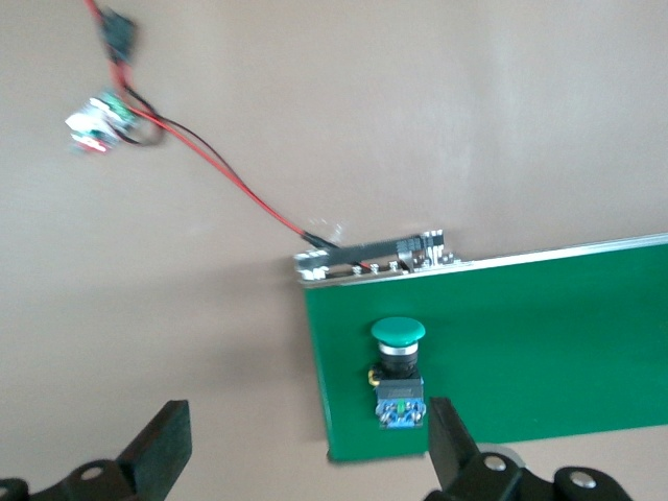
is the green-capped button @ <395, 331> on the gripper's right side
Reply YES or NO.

YES.

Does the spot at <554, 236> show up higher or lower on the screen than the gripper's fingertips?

Higher.

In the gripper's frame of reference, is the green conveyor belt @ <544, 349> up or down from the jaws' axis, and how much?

Down: 2.4 centimetres.

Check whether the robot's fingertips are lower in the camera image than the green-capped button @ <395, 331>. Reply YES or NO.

YES.

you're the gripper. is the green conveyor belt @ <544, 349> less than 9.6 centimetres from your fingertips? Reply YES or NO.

NO.

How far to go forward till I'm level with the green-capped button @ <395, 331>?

14.4 centimetres.

